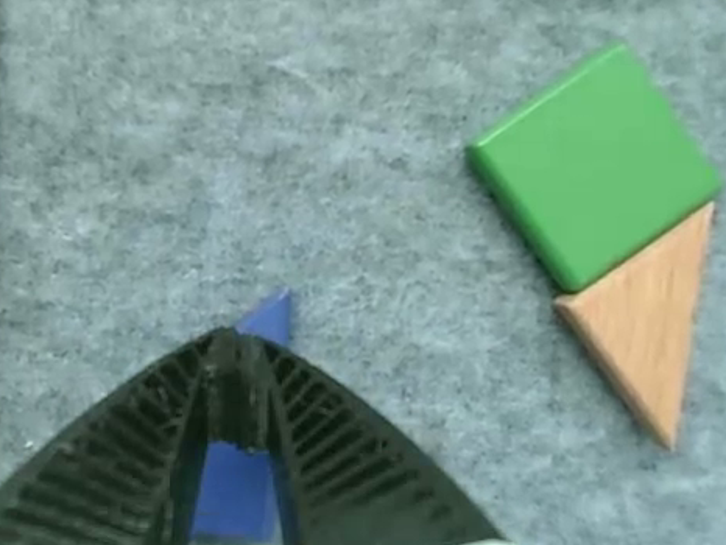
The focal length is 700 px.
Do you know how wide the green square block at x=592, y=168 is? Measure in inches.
1.4 inches.
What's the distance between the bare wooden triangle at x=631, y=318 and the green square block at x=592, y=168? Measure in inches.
1.1 inches.
